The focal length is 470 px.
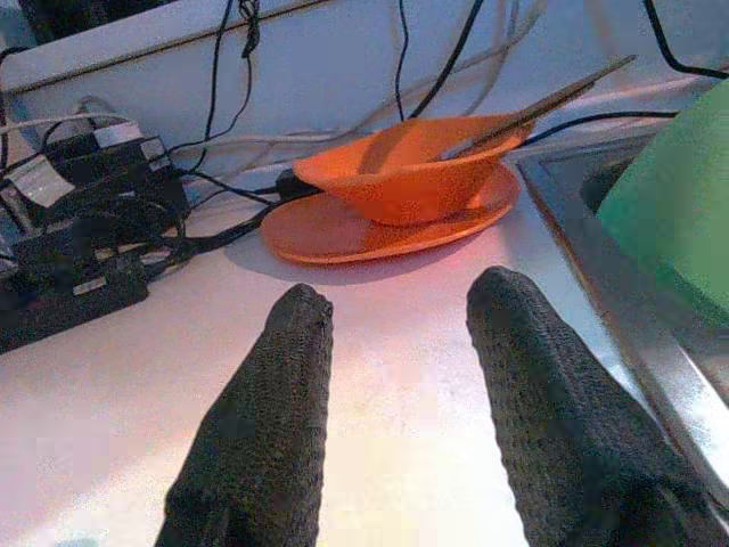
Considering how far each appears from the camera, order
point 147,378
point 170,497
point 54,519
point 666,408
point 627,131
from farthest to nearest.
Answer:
1. point 627,131
2. point 147,378
3. point 54,519
4. point 666,408
5. point 170,497

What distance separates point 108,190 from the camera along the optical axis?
1.694 feet

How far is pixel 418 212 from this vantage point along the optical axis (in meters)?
0.354

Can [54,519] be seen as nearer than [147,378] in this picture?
Yes

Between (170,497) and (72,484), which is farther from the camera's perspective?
(72,484)

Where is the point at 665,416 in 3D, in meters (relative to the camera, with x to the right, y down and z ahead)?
(0.107, 0.050, 0.163)

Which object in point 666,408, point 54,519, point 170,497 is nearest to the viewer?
point 170,497

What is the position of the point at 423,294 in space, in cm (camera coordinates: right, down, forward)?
(3.6, 1.2, 28.3)

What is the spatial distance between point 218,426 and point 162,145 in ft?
1.901

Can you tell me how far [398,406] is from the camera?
199 millimetres

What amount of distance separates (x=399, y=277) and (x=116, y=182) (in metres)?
0.383

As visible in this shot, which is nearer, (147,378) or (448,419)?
(448,419)

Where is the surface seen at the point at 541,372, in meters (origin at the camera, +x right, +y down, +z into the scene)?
(0.026, 0.014, 0.068)

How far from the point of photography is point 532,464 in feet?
0.226

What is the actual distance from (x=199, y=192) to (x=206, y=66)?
15.0cm

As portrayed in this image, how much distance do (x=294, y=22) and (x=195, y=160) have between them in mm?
212

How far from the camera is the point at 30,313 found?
0.357m

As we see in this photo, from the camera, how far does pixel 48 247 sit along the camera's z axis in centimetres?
34.7

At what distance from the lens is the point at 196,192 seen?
0.587 metres

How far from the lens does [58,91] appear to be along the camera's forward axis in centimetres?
59.2

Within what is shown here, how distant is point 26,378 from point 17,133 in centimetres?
39.6

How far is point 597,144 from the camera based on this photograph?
1.510ft

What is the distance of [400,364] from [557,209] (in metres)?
0.205
